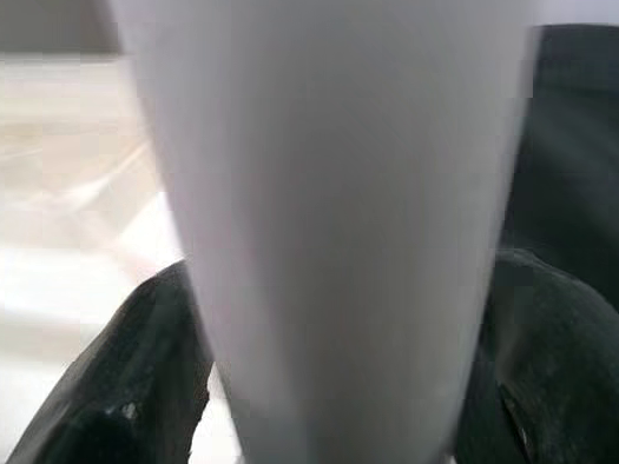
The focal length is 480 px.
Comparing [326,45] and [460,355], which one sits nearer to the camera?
[326,45]

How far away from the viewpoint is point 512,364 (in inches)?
2.87

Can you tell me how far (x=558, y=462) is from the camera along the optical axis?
0.213 feet

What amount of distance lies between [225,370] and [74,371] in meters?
0.020

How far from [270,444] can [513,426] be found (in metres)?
0.037

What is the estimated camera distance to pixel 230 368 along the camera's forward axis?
0.066 m

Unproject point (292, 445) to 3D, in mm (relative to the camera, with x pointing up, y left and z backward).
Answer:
(-28, 2, -63)

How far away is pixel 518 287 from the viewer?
2.87 inches

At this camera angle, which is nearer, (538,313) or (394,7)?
(394,7)

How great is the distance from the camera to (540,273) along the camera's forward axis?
0.240 ft

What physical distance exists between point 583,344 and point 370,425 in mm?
30

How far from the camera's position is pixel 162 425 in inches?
2.48

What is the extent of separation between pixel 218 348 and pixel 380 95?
4.0 cm

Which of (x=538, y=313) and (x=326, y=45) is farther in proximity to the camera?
(x=538, y=313)

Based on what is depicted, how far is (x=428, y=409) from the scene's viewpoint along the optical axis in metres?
0.066

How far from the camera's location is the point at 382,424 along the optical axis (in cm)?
6.1

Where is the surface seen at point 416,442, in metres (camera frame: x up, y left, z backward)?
(-0.029, -0.015, -0.066)

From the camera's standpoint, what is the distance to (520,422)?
2.81 inches

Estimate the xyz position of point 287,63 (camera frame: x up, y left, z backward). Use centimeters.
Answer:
(1.7, 0.2, -4.7)
